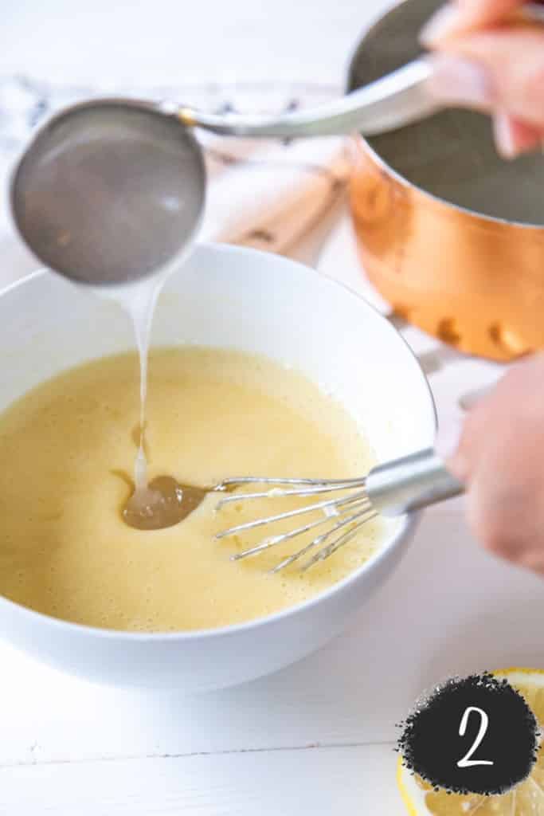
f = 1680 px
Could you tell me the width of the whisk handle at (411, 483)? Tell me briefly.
Probably around 2.4cm.
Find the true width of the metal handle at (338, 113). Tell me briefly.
Probably around 1.3cm.
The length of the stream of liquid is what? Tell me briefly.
12.3cm or so.
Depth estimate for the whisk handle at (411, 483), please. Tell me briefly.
Depth: 73.2cm.
